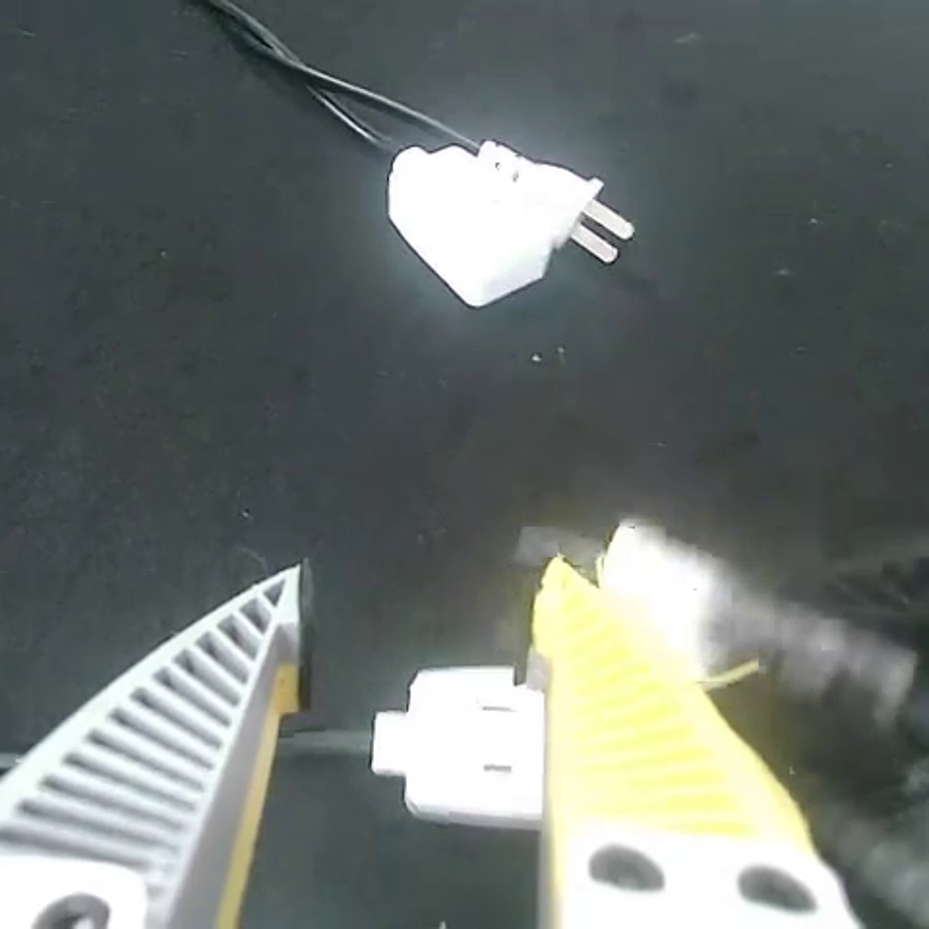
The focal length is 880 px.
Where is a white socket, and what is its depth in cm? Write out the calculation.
Position in the image: (467, 744)
Edge pixels: (454, 823), (460, 668)
Size in the image = √((460 - 454)² + (823 - 668)²) = 155 px
Real size ≈ 3.0 cm
Depth = focal length × real size / size in the image = 880 × 3.0 / 155 = 17.0 cm
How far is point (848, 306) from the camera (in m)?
0.28
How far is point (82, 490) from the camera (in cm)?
21.7
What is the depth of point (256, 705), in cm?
10.6
